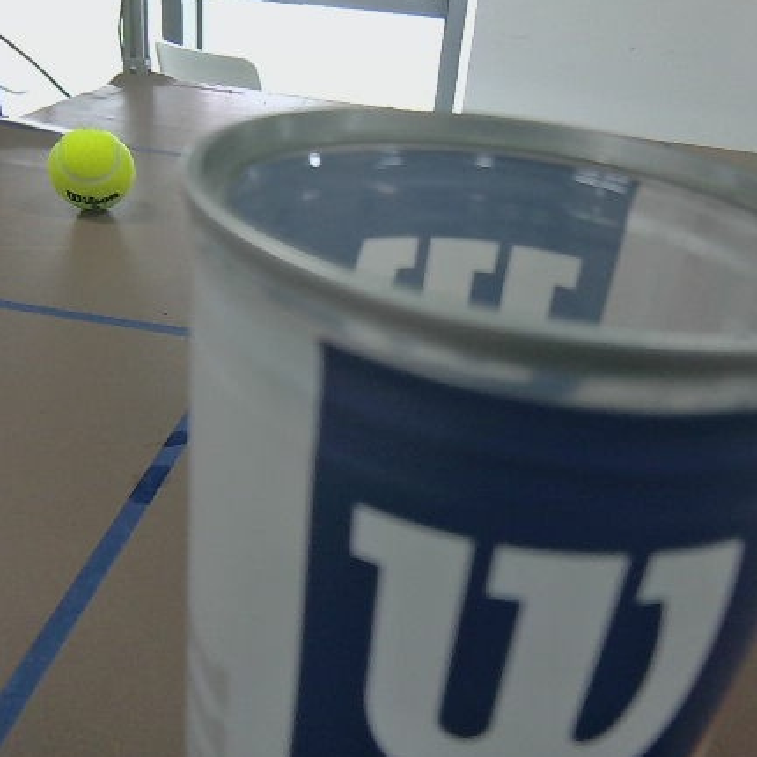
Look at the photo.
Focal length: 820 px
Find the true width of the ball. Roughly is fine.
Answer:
0.07m
